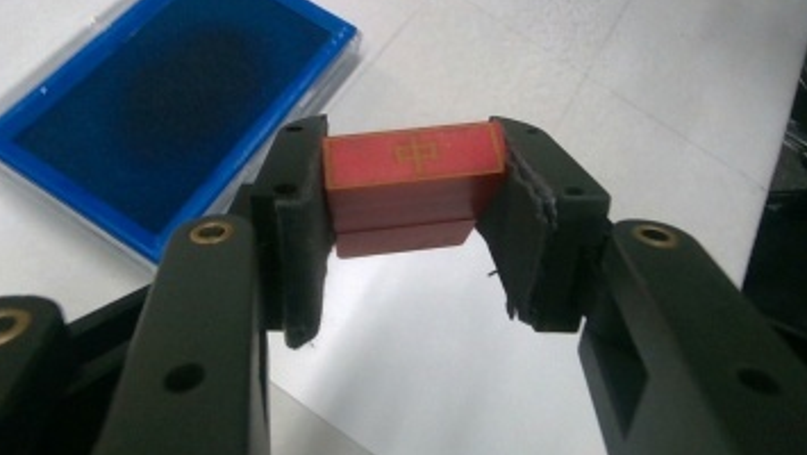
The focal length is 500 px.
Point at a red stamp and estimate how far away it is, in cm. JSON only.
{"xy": [412, 183], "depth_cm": 7.8}
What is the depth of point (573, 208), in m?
0.071
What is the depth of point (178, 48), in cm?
20.6
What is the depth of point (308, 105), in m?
0.217
